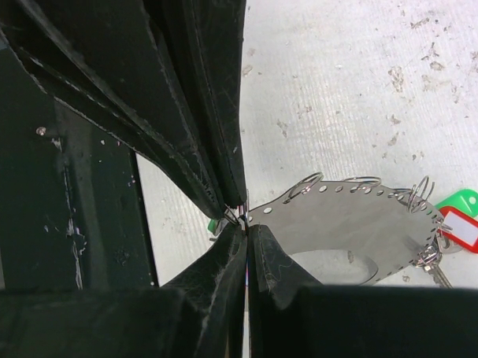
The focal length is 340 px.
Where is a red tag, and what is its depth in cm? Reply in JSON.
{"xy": [470, 234], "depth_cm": 25.6}
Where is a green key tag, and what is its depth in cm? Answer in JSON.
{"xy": [465, 201], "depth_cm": 25.9}
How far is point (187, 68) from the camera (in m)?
0.085
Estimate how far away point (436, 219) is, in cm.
21.5
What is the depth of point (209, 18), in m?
0.076
